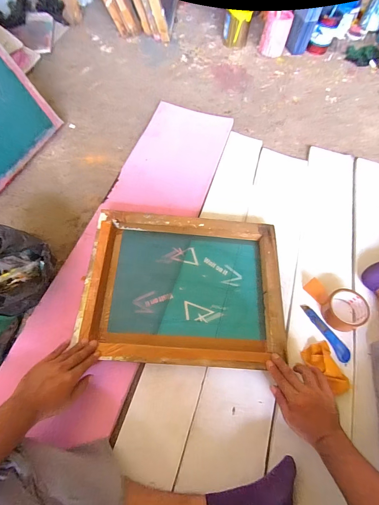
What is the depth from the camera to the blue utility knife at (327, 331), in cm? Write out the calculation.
Edges: (304, 304), (347, 363)
Physical size across the line of sight ~ 17.5 cm
Size in the image = sqrt((347 - 304)**2 + (363 - 304)**2) = 73 px
Focal length ~ 270 px
Depth = focal length * physical size / size in the image = 270 * 17.5 / 73 = 64.7 cm
